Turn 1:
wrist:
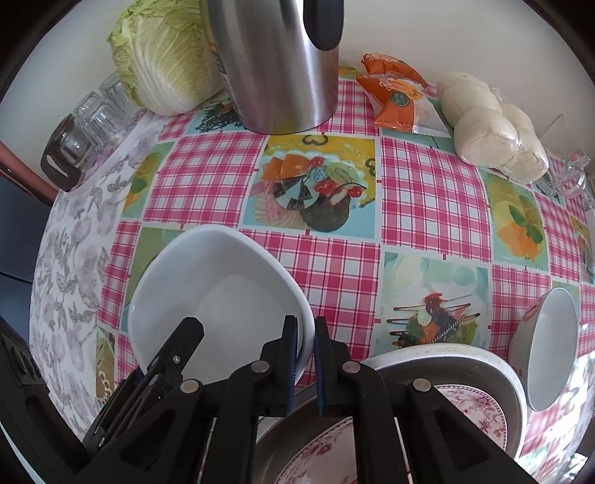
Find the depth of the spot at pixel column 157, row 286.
The depth is 131 mm.
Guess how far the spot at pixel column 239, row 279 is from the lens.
Its depth is about 156 mm.
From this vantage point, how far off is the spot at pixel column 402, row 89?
About 175 mm from the camera.
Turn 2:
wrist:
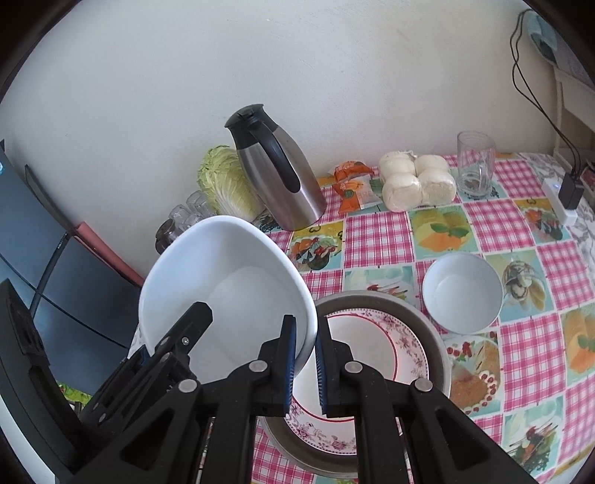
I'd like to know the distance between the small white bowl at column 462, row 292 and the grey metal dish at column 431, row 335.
Estimated: 93 mm.
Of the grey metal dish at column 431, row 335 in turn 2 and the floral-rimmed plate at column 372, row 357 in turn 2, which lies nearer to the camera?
The closer one is the grey metal dish.
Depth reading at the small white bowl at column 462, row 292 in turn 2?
Maybe 254 mm.
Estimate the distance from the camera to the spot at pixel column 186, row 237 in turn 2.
That's 133 mm.
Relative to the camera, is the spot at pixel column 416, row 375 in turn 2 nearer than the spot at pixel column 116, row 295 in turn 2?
Yes
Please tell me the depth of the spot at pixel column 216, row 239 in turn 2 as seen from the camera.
141 mm from the camera.
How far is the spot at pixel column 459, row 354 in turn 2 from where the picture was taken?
Looks like 232 mm.
